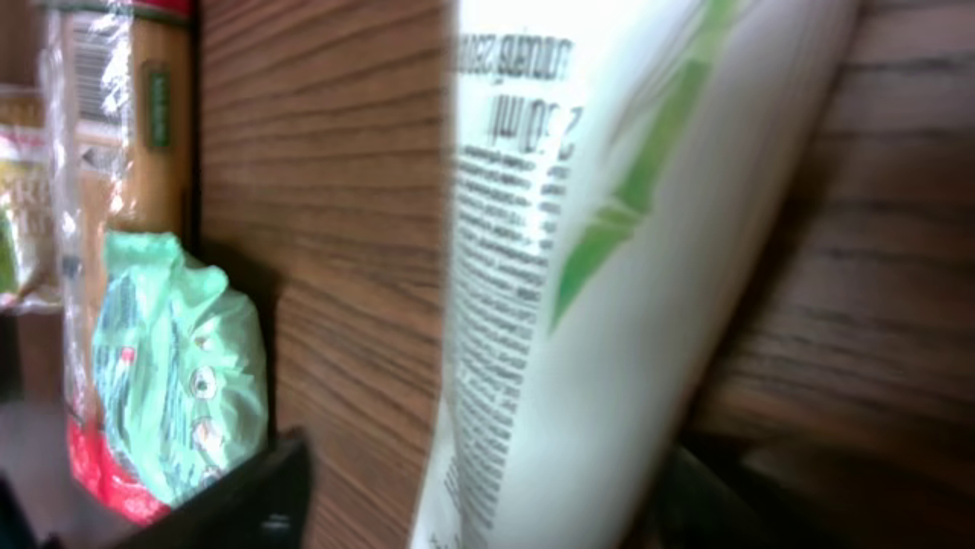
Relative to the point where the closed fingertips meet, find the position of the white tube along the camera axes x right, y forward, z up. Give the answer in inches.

[0.8, -1.1, 2.3]

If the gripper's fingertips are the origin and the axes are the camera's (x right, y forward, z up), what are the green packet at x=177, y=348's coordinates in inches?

[-4.3, 3.2, 0.3]

